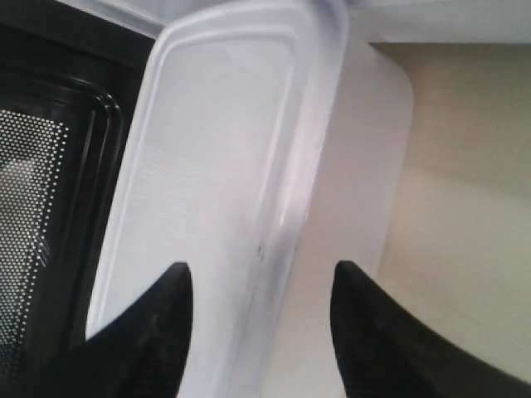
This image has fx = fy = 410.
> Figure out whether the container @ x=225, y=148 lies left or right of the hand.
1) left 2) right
1
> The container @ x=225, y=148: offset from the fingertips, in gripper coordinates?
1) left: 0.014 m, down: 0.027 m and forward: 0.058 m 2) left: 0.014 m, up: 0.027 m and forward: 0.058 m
2
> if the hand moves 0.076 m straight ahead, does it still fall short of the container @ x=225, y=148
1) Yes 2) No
2
